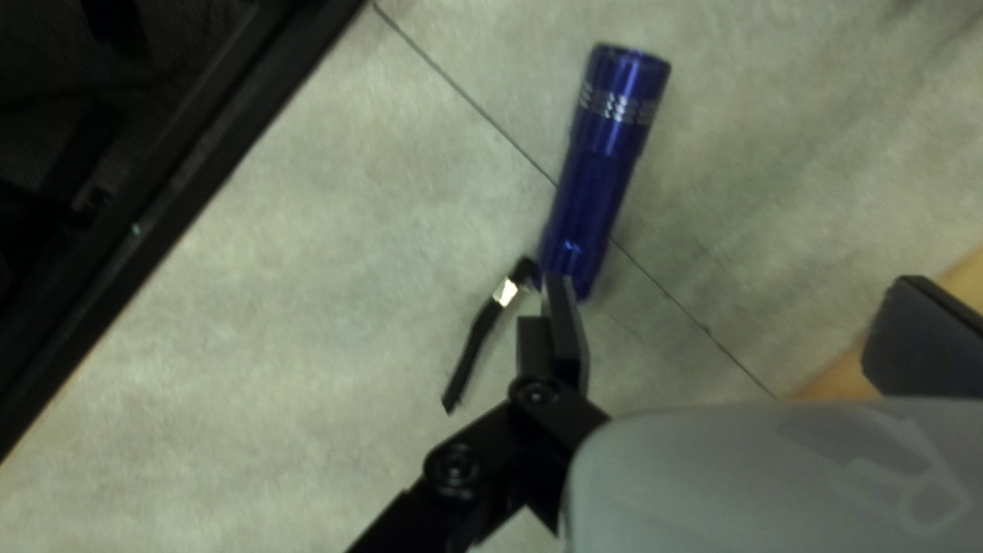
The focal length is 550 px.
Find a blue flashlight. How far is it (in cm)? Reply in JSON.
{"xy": [600, 175], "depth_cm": 18.0}
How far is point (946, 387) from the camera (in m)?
0.124
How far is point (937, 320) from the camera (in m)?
0.128
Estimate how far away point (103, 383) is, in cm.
19.7
